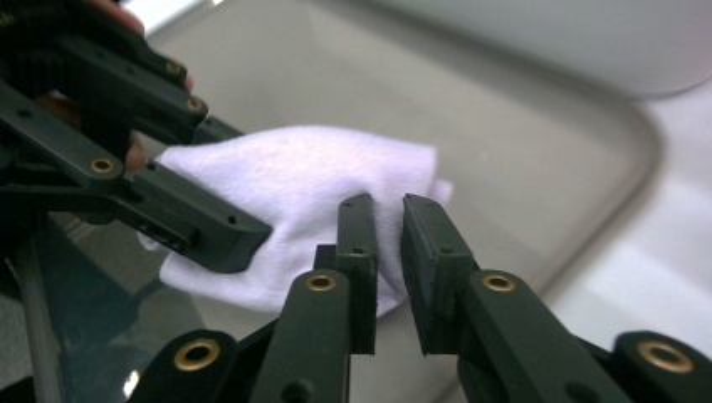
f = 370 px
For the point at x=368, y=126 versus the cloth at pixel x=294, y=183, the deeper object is the point at x=368, y=126.
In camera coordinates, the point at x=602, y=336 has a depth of ten centimetres.
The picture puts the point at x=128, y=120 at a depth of thirteen centimetres.
